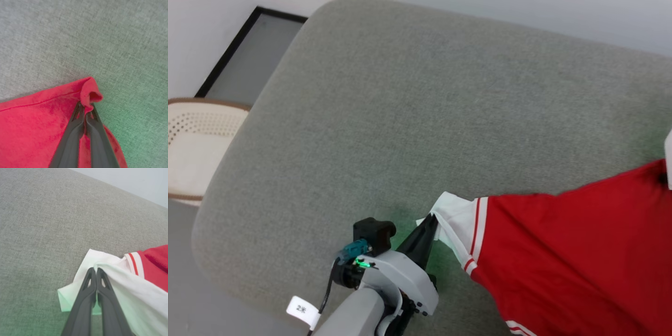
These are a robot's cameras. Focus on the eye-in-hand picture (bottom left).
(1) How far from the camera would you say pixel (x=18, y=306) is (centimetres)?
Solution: Around 10.8 centimetres.
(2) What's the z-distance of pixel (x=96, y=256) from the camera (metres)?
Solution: I'd say 0.147 metres.
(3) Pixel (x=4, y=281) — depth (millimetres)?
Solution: That's 116 millimetres.
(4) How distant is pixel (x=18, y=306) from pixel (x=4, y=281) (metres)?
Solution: ~0.025 metres
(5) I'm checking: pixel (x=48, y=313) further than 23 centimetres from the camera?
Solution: No
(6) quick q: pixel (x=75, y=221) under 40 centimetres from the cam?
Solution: Yes
